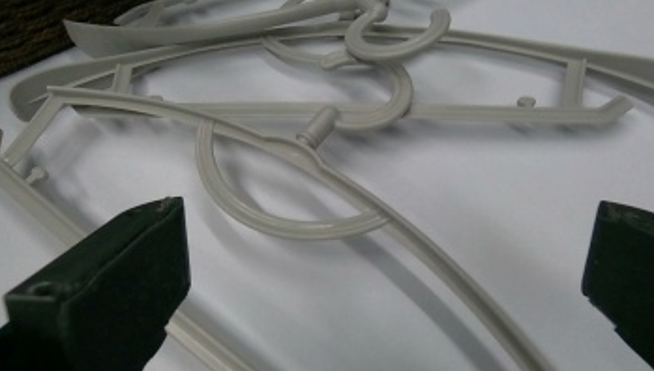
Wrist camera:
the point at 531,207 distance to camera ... 20.7 centimeters
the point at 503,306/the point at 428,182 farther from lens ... the point at 428,182
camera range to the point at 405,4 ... 33.0 centimeters
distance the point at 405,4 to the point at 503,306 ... 25.3 centimeters
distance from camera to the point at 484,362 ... 16.7 centimeters
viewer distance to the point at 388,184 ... 22.5 centimeters
